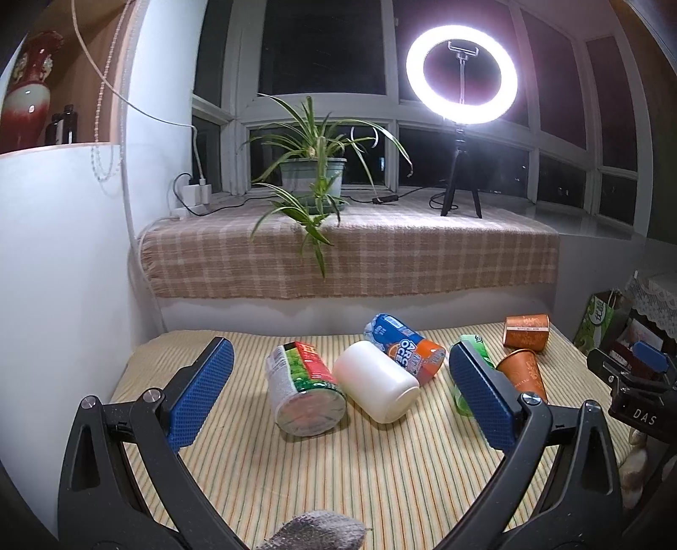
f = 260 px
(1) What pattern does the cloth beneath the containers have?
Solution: It has thin stripes.
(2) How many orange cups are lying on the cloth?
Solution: Two cups
(3) How far away does the spot at pixel [208, 449] sit from the point where this was shot?
Solution: 0.220m
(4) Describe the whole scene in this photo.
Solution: A black gripper with blue pads reaches over a cloth-covered surface where various containers are lying. Behind them, a potted plant and a glowing ring light on a tripod stand on a covered window ledge. The windows behind are dark.
